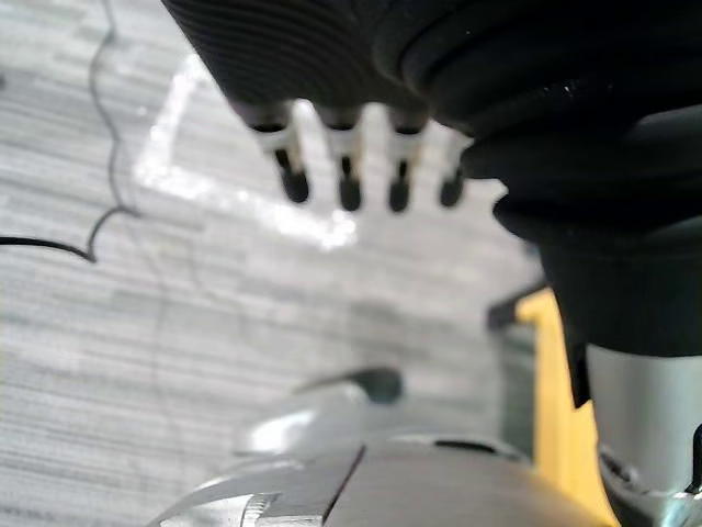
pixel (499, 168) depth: 0.076 meters
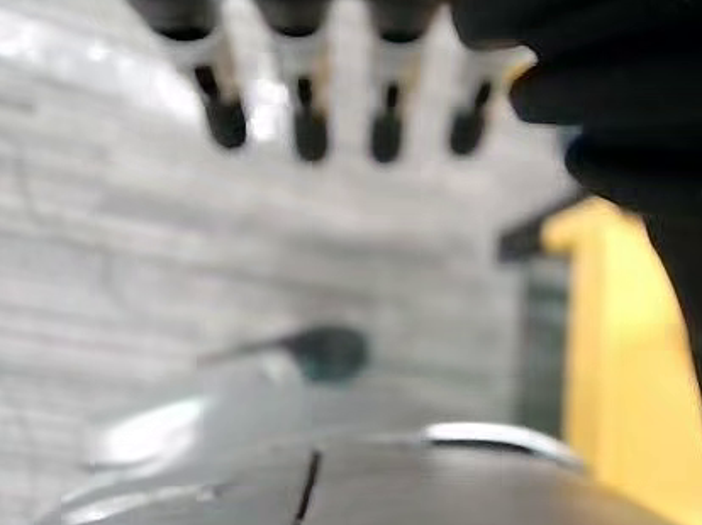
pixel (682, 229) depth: 0.081 meters
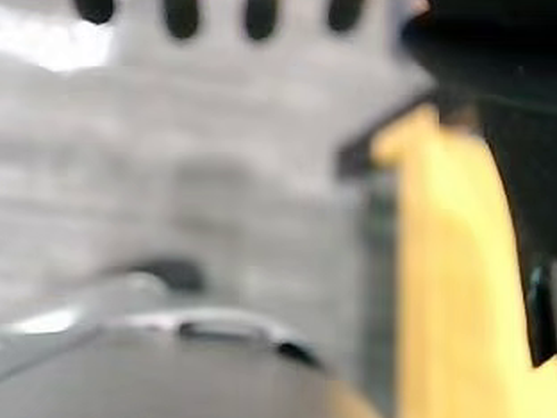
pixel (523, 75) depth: 0.058 meters
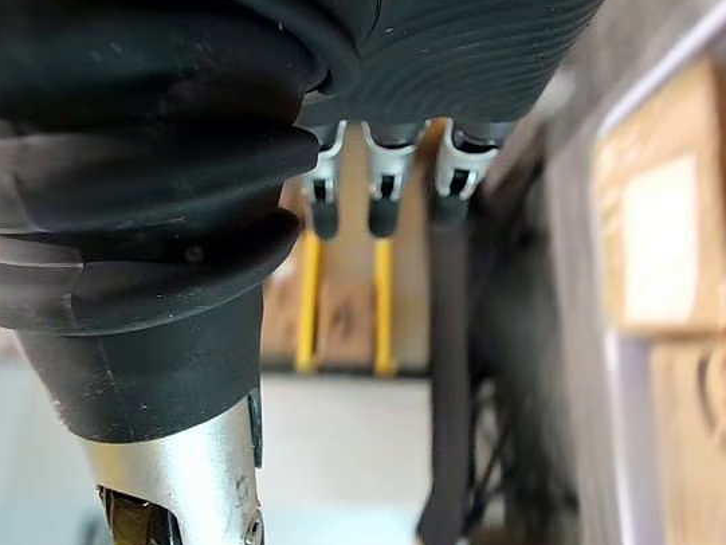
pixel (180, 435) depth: 0.071 meters
